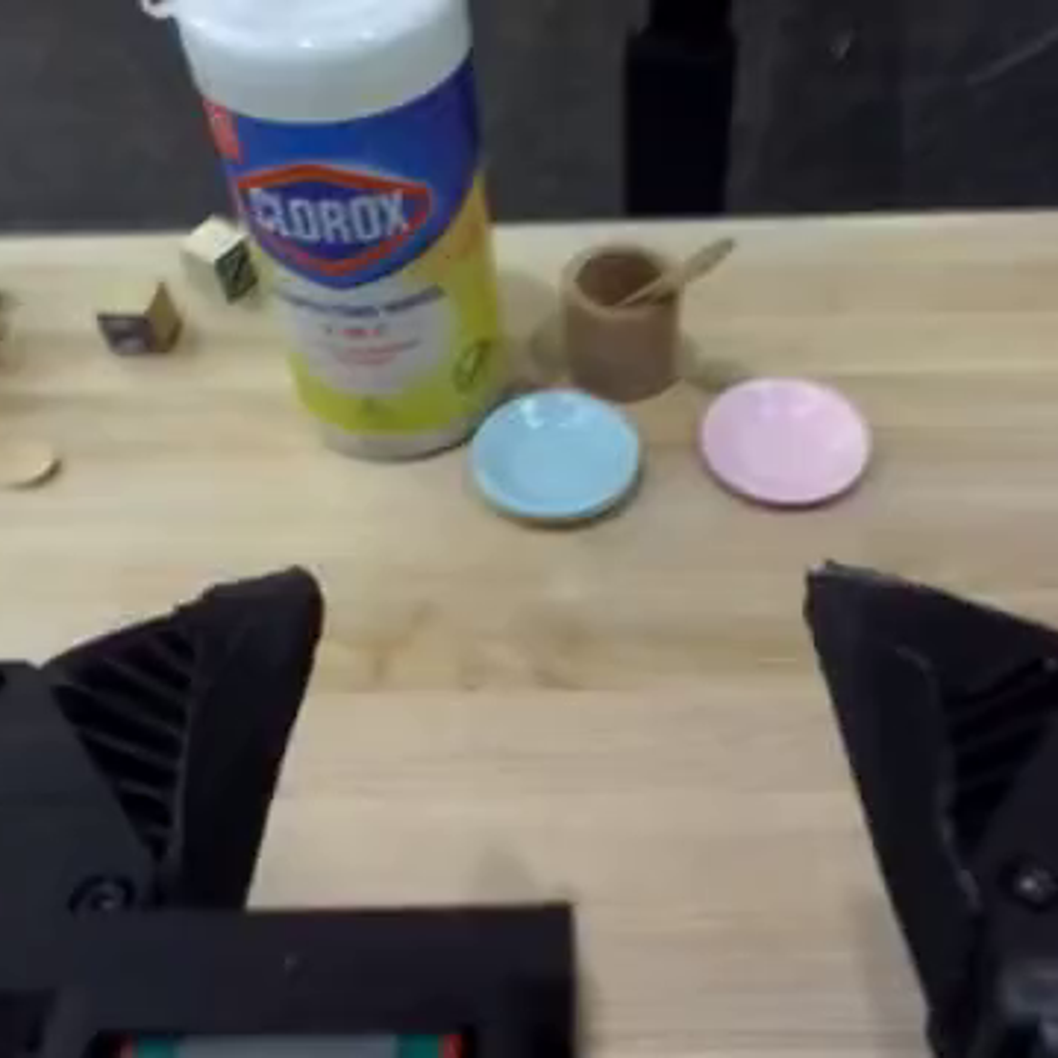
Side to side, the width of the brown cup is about 54 millimetres.
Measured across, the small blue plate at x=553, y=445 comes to 79 millimetres.
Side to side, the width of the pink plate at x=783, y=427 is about 79 millimetres.
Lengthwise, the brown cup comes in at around 77 millimetres.
